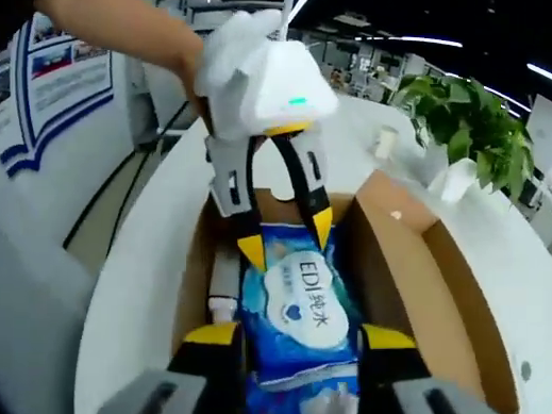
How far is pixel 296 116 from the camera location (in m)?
0.106

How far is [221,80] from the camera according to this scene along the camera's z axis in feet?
0.313

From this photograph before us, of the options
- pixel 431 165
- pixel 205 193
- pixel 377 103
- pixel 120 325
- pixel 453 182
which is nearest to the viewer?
pixel 120 325

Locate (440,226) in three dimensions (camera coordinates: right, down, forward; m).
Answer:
(0.231, 0.024, 0.253)

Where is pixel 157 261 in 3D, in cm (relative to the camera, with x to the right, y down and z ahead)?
(-14.7, 6.4, 24.4)

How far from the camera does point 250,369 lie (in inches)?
5.72

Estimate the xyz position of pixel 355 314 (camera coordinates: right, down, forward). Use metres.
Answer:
(0.072, 0.099, 0.181)

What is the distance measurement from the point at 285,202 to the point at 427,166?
1.464 feet

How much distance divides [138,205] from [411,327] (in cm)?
38.8

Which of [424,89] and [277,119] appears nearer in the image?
[277,119]

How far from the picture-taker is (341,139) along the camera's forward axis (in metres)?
0.614

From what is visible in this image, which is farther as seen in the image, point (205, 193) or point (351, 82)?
point (351, 82)

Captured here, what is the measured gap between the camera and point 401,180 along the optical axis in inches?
18.56

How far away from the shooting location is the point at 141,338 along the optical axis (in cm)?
16.6

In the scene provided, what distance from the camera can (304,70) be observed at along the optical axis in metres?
0.105

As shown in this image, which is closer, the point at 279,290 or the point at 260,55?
the point at 260,55

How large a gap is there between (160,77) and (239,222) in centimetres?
118.4

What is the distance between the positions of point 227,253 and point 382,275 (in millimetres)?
153

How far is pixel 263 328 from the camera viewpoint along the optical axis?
0.168 metres

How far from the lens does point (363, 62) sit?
493.2cm

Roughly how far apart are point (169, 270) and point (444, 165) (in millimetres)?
553

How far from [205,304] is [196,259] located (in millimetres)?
47

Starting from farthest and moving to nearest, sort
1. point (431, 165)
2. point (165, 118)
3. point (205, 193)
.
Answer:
1. point (165, 118)
2. point (431, 165)
3. point (205, 193)
